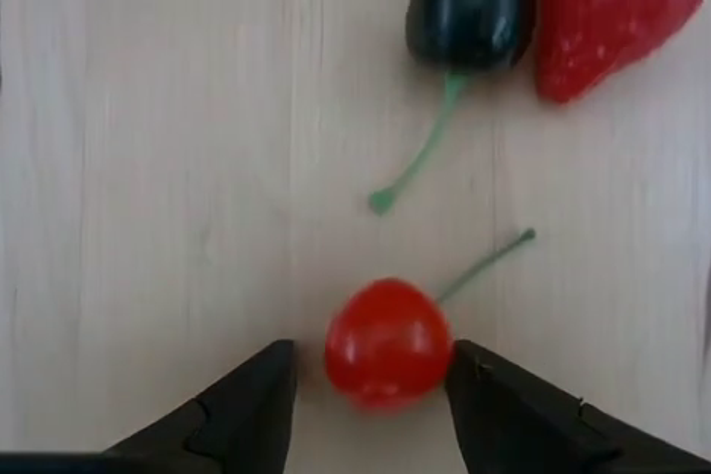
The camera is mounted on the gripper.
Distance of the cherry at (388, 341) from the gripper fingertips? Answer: ~17 millimeters.
